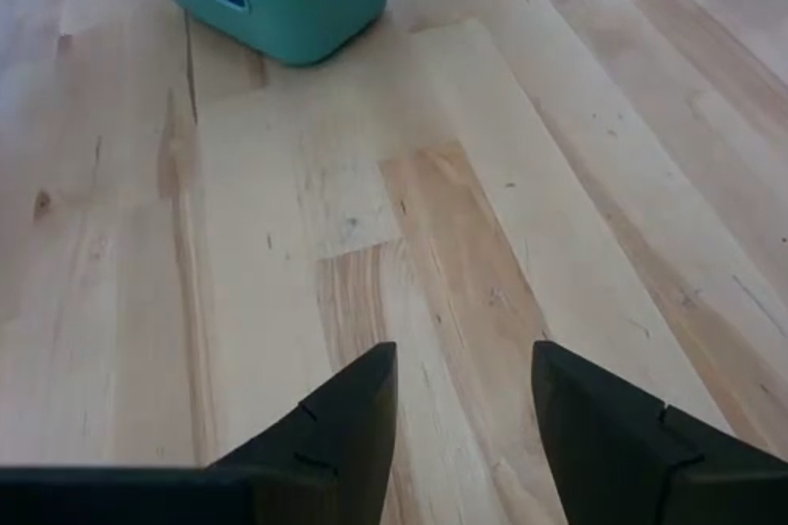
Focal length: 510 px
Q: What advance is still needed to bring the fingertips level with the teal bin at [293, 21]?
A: 0.197 metres.
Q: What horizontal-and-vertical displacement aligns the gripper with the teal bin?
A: 0.078 metres to the left; 0.088 metres up.
